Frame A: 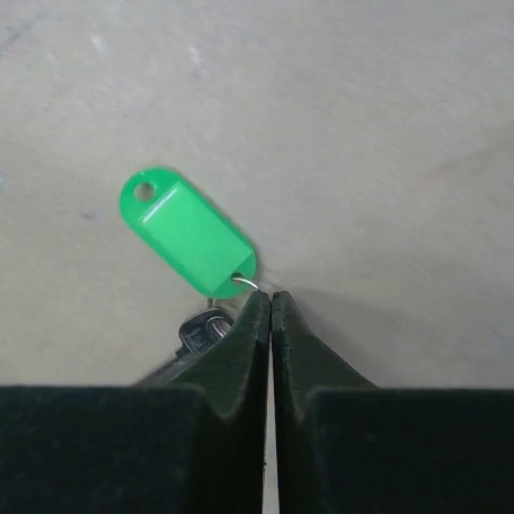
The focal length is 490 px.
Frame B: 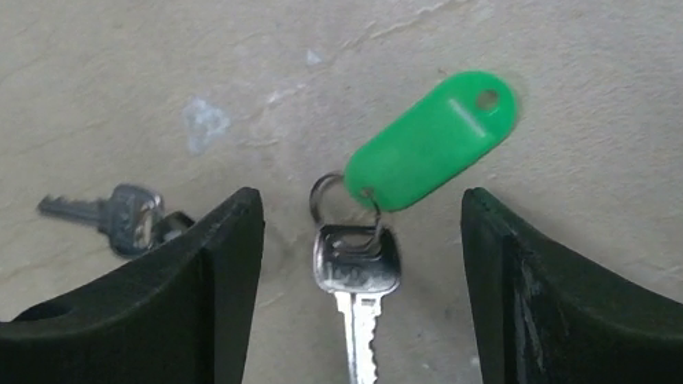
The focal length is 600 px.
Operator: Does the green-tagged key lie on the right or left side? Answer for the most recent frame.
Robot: right
